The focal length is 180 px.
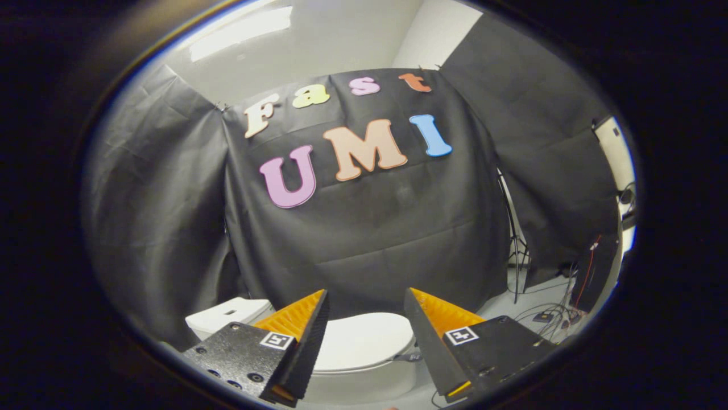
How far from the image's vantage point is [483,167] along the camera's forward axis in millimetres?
781

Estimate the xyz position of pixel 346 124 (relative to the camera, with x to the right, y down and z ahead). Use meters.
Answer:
(-0.115, -0.493, 0.841)

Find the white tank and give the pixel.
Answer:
(227, 316)

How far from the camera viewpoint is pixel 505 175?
2.486 feet

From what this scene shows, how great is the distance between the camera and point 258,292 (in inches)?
25.58

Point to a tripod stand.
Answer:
[518,251]

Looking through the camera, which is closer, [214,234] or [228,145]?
[214,234]

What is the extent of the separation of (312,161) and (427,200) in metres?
0.556

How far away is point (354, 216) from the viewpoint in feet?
2.435

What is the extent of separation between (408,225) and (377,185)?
0.228 metres

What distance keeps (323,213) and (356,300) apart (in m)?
0.446

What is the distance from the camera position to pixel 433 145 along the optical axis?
2.605 ft

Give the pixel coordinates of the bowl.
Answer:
[364, 384]

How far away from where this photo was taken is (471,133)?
0.793m

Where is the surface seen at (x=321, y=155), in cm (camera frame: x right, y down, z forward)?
(-22.6, -28.7, 80.8)

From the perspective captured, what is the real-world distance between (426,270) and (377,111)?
0.907 meters

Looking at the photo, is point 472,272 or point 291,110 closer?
point 472,272

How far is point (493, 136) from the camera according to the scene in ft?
2.456

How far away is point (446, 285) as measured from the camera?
68.9 cm
